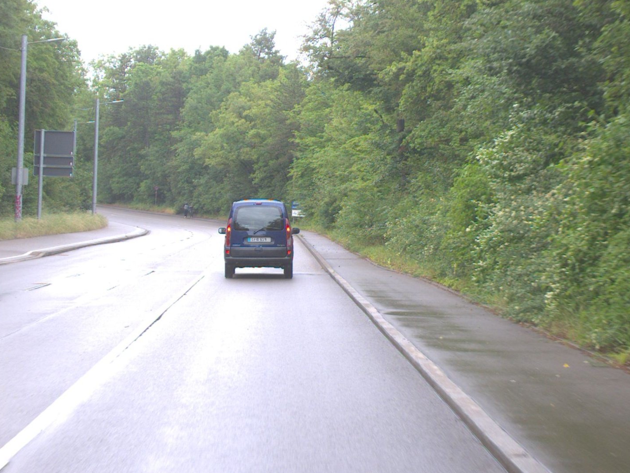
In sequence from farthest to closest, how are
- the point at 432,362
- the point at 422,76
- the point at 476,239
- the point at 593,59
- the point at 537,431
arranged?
the point at 422,76
the point at 476,239
the point at 593,59
the point at 432,362
the point at 537,431

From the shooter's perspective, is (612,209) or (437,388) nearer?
(437,388)

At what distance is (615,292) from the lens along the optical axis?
16942 millimetres

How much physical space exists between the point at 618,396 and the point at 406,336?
18.0 ft

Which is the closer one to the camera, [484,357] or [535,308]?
[484,357]

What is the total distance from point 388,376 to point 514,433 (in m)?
4.07

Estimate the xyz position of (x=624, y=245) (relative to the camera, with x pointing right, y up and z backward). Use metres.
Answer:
(3.38, -0.09, -16.56)

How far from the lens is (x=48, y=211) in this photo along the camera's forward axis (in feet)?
250

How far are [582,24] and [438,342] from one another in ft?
23.9

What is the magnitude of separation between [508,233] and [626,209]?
719 cm

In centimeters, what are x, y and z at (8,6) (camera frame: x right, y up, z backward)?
(-1405, 1045, -6939)

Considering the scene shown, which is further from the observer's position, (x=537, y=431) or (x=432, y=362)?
(x=432, y=362)

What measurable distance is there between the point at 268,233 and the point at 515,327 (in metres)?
16.0

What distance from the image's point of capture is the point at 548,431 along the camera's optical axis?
9785 mm

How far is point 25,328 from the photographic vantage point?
754 inches

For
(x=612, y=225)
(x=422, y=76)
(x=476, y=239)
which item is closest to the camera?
(x=612, y=225)

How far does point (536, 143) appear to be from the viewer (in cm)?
2515

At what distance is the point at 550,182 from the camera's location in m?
22.3

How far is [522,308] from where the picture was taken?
2060cm

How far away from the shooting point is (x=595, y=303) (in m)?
17.3

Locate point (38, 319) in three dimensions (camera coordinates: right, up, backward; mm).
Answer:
(-3690, -1096, -20178)

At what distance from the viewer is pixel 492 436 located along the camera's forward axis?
998 centimetres

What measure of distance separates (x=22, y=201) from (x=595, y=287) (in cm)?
5610
